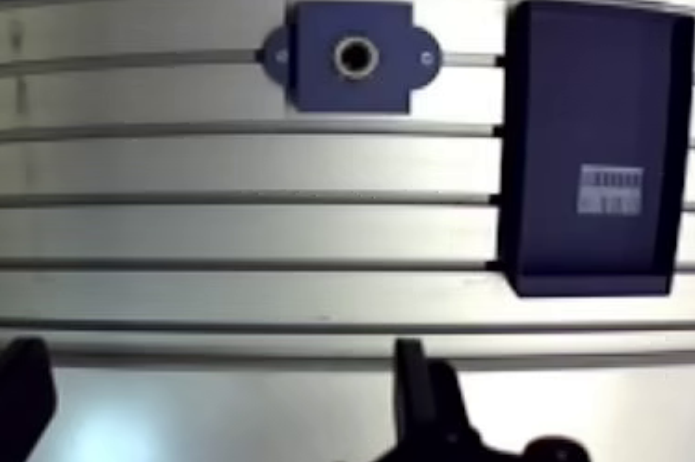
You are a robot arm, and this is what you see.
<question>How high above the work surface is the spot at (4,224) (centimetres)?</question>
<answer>approx. 0.0 centimetres</answer>
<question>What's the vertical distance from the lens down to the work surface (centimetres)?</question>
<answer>approx. 49.3 centimetres</answer>
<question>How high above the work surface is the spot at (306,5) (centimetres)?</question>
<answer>approx. 2.6 centimetres</answer>
